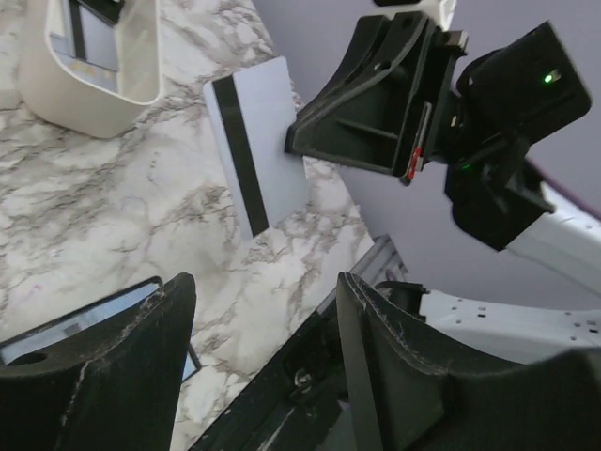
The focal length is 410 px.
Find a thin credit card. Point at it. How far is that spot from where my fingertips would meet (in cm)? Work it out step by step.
Where the fingertips would meet: pixel (267, 281), depth ≈ 14.9 cm
Thin credit card: pixel (249, 98), depth ≈ 20.1 cm
Forward = object depth - fingertip depth = 20.1 - 14.9 = 5.2 cm
Right of the fingertips ≈ -1.2 cm
Down from the fingertips ≈ -8.4 cm
Straight-line distance = sqrt(forward^2 + right^2 + down^2) = sqrt(5.2^2 + (-1.2)^2 + (-8.4)^2) = 10.0 cm
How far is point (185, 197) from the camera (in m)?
0.468
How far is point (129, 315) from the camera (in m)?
0.101
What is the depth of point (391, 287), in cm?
50.8
